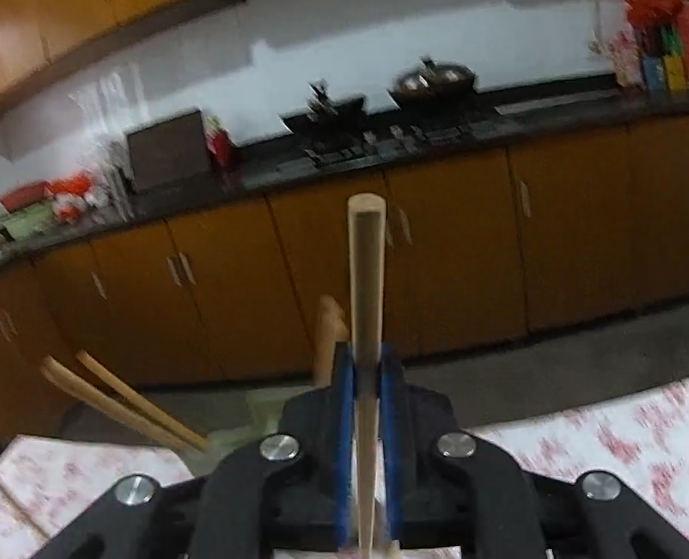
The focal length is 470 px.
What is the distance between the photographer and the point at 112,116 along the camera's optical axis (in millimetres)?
2002

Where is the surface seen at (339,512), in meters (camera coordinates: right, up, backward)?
(-0.001, -0.039, -0.072)

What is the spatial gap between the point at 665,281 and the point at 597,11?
1161 mm

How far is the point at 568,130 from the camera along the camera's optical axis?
126.1cm

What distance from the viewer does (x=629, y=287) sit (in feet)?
4.73

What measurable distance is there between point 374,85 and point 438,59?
28.9 centimetres

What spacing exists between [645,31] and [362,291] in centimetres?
207.6

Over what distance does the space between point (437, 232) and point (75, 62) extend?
1.78 metres

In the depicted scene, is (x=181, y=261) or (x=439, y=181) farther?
(x=181, y=261)

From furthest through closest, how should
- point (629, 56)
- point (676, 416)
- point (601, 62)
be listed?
point (601, 62), point (629, 56), point (676, 416)

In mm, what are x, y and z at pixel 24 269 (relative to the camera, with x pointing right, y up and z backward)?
(-1366, 13, -1666)

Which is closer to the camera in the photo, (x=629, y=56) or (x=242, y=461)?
(x=242, y=461)

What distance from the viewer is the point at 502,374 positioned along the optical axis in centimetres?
150.8

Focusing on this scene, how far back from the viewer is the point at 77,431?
171.6 cm

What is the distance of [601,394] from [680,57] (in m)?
1.34

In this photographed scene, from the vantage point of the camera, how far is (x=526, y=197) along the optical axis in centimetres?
136.3

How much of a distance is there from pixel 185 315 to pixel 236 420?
430 millimetres

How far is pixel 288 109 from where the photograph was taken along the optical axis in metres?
1.89

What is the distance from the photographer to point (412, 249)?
1.48 metres

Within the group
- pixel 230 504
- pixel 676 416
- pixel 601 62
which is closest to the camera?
pixel 230 504

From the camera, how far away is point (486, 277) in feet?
4.89

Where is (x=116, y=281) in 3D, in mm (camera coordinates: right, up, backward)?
(-884, -22, -1668)

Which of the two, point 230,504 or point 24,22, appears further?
point 24,22
